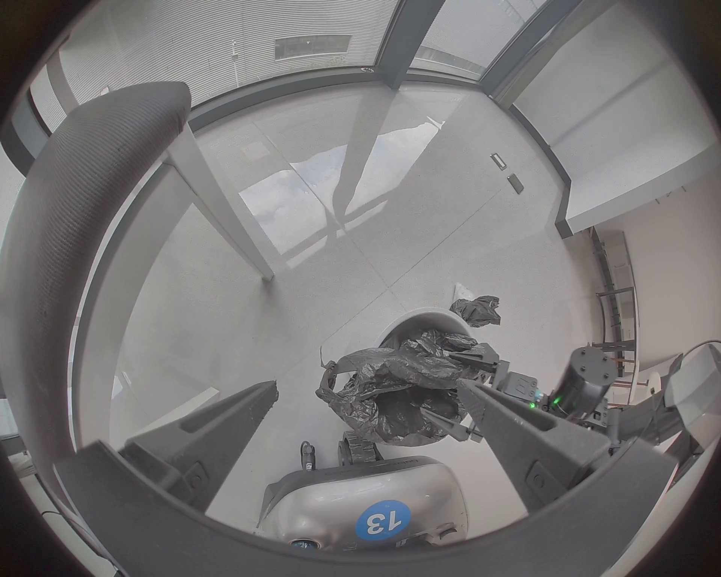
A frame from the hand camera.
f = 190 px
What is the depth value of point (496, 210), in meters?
The camera is 0.756 m from point (496, 210).
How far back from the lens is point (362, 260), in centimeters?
The depth is 53.7 cm.
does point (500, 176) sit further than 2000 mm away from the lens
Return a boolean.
False
